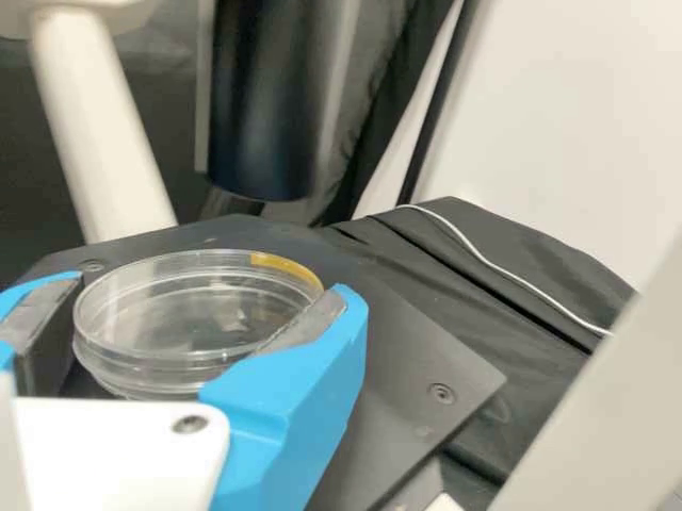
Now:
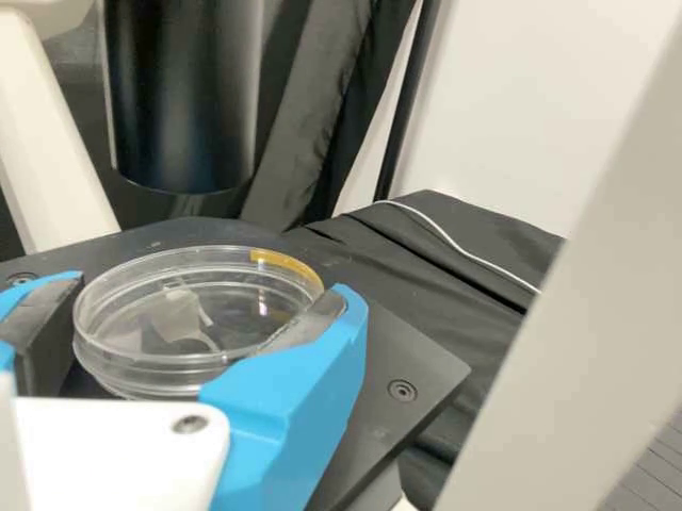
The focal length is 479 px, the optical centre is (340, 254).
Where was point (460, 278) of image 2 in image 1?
[482, 286]
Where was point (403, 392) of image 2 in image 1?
[442, 395]
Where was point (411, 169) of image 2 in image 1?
[436, 175]
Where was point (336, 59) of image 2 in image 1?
[368, 61]
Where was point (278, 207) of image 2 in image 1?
[301, 204]
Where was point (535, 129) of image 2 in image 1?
[564, 142]
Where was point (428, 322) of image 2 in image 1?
[449, 328]
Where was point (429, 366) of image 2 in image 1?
[467, 372]
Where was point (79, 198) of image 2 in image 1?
[137, 191]
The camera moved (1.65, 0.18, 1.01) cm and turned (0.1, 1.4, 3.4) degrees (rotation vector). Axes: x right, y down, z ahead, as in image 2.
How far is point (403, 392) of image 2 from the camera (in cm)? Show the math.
In image 1: (442, 395)
Lens distortion: small
Without the rotation = (442, 395) rotated by (-0.1, -1.4, -3.4) degrees = (438, 389)
Shift in x = 438 - 403 = 35 px
Pixels from centre = 438 - 340 = 98 px
Depth = (focal length · move right - pixels from centre · move ahead) / shift = (479 · 1.65 - 98 · 1.01) / 35 = (790.35 - 98.98) / 35 = 691.37 / 35 = 19.8 cm
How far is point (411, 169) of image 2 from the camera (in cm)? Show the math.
In image 1: (436, 175)
Lens distortion: small
Without the rotation = (436, 175) rotated by (-0.1, -1.4, -3.4) degrees = (419, 171)
Shift in x = 419 - 411 = 8 px, too small to triangulate
Estimated depth ≈ 94.6 cm
